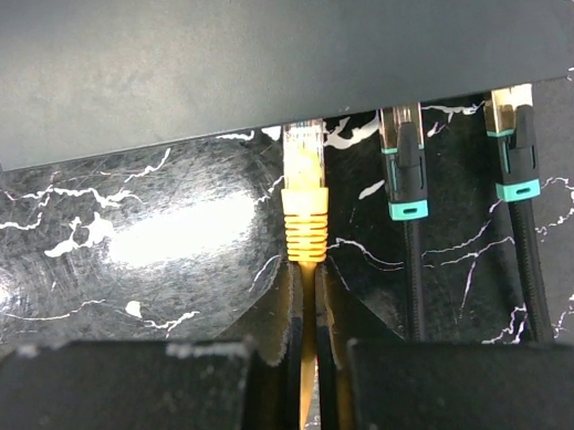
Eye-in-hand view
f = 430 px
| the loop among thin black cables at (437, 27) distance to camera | No loop among thin black cables in view |
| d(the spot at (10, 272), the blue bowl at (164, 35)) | Not in this picture |
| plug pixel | (304, 176) |
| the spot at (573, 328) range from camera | 15.2 cm |
